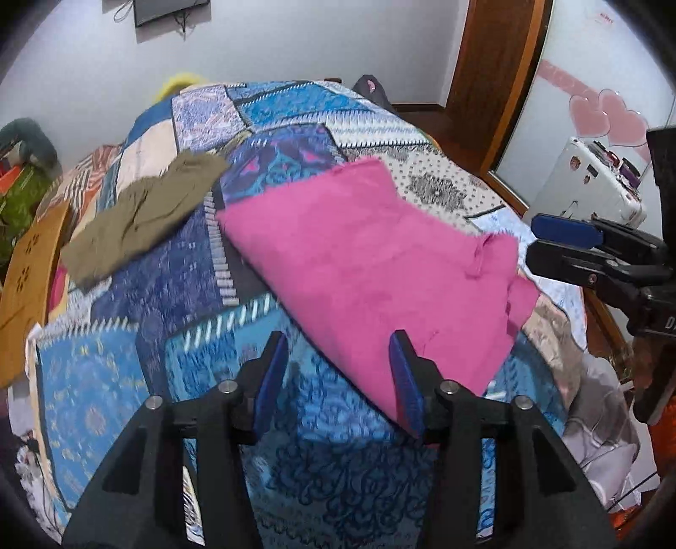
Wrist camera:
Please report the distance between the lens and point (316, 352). 14.6 centimeters
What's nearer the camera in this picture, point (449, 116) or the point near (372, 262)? The point near (372, 262)
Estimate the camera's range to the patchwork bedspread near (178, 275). 21.3 centimeters
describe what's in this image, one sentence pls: Black gripper jaws with blue pads reach over a bed where a pink garment or cloth and a smaller olive-brown one lie on the cover, with a wooden door in the background.
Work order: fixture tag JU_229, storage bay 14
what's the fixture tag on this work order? The fixture tag is JU_229.
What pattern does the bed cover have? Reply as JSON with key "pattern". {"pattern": "patchwork"}
